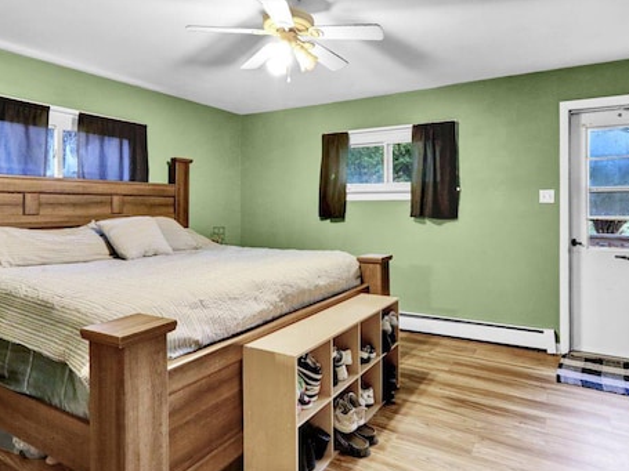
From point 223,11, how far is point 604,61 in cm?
287

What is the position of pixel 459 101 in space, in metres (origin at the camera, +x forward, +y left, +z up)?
(3.77, -1.35, 1.24)

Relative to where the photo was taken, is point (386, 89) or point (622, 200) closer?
point (622, 200)

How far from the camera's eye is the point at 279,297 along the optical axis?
225cm

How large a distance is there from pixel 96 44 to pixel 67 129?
0.88 metres

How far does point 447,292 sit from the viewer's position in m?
3.89

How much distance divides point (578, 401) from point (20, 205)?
3.99 m

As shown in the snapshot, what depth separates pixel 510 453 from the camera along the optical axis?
2006 millimetres

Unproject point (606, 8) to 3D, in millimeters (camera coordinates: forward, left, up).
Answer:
(2281, -1700, 1321)

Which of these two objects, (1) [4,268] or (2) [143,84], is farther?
(2) [143,84]

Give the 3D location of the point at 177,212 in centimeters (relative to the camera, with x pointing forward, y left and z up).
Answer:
(431, 133, 24)

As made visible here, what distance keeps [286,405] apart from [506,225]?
266 cm

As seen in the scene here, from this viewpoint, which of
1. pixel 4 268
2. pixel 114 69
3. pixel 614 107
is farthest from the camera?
pixel 114 69

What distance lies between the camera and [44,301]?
1.83 meters

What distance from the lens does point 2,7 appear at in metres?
2.61

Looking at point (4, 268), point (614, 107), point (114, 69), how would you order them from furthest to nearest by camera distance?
point (114, 69), point (614, 107), point (4, 268)

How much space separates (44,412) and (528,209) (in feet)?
11.4

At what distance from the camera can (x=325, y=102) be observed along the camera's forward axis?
14.9ft

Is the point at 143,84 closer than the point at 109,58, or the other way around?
the point at 109,58

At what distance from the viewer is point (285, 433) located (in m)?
1.79

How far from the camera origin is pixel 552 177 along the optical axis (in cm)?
334

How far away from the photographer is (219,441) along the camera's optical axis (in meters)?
1.82

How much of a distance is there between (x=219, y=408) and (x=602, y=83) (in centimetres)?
353
